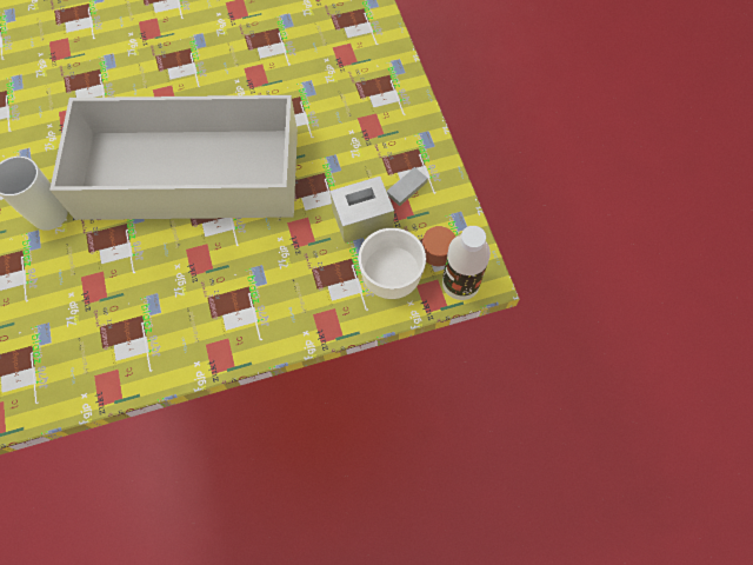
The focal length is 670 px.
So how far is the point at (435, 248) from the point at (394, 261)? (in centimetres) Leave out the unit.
7
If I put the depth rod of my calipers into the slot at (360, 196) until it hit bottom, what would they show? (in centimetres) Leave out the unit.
2
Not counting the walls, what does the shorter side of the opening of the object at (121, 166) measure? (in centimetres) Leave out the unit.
15
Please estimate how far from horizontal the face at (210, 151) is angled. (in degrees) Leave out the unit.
0
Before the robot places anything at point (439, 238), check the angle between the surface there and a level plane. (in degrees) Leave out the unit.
0
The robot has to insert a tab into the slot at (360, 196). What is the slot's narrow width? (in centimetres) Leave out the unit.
2
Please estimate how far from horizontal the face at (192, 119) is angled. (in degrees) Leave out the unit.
90
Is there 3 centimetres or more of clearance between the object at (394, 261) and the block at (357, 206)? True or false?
False.
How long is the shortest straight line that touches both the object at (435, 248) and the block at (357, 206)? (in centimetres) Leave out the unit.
5
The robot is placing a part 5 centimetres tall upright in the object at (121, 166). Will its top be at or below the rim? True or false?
True.
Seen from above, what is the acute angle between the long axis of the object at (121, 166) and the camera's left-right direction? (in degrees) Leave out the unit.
1
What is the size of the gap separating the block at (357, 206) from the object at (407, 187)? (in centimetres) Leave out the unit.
1
